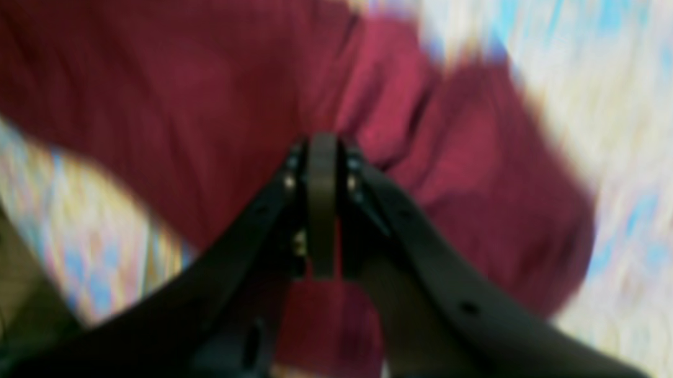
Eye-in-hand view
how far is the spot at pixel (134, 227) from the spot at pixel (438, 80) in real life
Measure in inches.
As the crow flies, the spot at pixel (438, 80) to the spot at pixel (134, 227) is 10 inches.

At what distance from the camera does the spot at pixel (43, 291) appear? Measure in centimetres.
The range from the camera to the spot at pixel (43, 291) is 103 centimetres.

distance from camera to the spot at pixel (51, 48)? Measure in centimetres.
The spot at pixel (51, 48) lies at roughly 31 centimetres from the camera.

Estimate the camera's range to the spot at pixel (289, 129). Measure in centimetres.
From the lens, the spot at pixel (289, 129) is about 28 centimetres away.

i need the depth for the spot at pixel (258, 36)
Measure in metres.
In camera coordinates, the spot at pixel (258, 36) has a depth of 0.30 metres.

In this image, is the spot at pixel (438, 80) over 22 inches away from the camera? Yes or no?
no

